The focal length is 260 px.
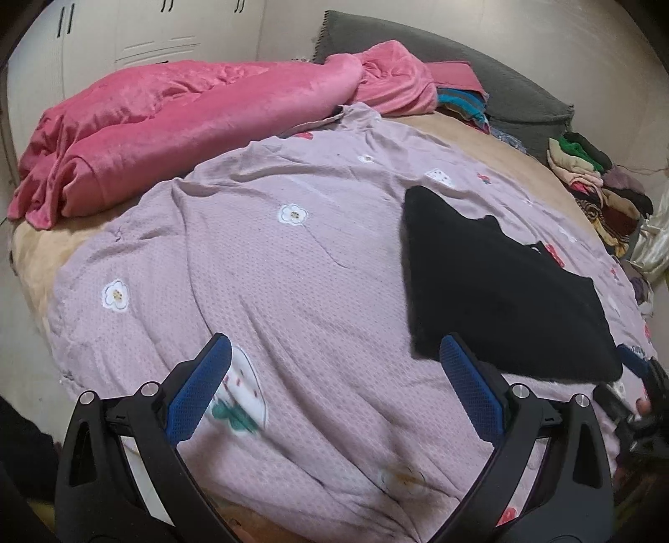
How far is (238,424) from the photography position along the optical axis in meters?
0.130

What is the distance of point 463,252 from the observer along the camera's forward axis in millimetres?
276

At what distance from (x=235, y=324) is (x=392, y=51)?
1524 millimetres

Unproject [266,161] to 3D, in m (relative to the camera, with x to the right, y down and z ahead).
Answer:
(-0.100, -0.156, 0.351)

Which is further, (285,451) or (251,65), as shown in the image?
(251,65)

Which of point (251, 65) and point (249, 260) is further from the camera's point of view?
point (251, 65)

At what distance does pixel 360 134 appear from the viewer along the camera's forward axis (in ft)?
1.788

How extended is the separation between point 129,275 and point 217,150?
0.744 feet

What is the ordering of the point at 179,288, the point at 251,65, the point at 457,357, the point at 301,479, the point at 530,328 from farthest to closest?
the point at 251,65
the point at 530,328
the point at 179,288
the point at 301,479
the point at 457,357

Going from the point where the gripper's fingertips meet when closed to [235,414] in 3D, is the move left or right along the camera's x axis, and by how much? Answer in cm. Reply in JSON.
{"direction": "left", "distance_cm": 6.1}

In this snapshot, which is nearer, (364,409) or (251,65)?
(364,409)

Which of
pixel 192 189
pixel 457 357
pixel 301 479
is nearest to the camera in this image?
pixel 457 357

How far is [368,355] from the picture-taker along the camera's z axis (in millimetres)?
182

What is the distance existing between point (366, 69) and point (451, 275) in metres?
1.268

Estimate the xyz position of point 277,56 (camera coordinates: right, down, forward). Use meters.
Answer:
(-0.568, -2.087, 1.879)

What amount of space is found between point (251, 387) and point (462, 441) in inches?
6.11

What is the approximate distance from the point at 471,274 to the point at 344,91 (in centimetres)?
59.2

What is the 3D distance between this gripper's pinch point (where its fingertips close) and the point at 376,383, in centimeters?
6.5

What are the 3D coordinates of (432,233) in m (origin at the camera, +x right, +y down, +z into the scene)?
(0.111, -0.037, 0.277)

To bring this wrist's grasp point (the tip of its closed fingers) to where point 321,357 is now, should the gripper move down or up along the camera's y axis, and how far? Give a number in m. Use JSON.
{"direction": "down", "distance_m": 0.029}

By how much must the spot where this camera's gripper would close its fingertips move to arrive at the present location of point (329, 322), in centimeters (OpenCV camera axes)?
(-0.4, 0.9, 6.7)

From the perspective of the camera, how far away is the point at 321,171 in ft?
1.150

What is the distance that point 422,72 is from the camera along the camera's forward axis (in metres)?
1.143

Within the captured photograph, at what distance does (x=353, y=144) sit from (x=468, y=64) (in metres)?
1.742

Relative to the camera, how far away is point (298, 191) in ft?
1.047

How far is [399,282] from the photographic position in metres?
0.249

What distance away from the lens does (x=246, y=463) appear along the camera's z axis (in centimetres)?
11.2
